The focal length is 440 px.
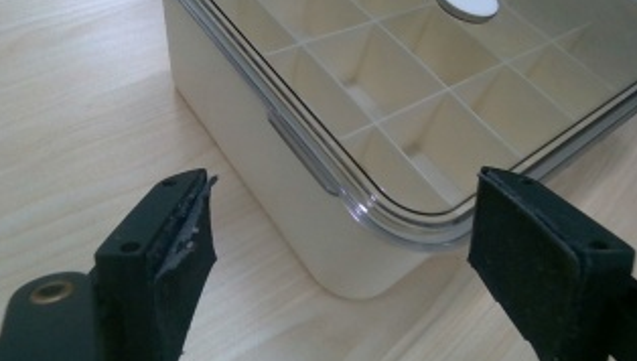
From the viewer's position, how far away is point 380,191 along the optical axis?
151 millimetres

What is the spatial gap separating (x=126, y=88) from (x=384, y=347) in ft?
0.664

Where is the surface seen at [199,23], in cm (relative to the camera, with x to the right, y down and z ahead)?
(-5.0, -6.6, 18.2)

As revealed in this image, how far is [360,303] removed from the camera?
218 mm

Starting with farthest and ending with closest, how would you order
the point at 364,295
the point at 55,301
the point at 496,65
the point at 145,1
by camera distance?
the point at 145,1 → the point at 496,65 → the point at 364,295 → the point at 55,301

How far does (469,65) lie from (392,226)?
0.188 metres

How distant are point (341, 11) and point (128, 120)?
15.0cm

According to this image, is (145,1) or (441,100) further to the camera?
(145,1)

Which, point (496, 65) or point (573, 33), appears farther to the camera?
point (573, 33)

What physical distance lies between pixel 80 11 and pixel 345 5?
0.578ft

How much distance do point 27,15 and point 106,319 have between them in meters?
0.284

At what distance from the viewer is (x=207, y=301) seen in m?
0.200

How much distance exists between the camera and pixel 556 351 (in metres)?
0.074

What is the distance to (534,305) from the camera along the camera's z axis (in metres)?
0.080

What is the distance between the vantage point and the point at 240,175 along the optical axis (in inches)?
9.21

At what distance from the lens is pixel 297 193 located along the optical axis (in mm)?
186

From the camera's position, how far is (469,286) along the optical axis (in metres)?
0.237

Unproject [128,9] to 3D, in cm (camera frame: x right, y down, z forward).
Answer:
(-13.1, -11.8, 29.5)

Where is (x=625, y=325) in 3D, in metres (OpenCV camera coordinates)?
(0.046, 0.022, 0.068)

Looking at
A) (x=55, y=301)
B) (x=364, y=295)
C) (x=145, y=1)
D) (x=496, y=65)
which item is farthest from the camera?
(x=145, y=1)

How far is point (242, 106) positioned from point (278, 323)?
0.327 feet

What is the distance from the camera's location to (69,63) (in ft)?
0.841

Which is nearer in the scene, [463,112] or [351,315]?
[351,315]
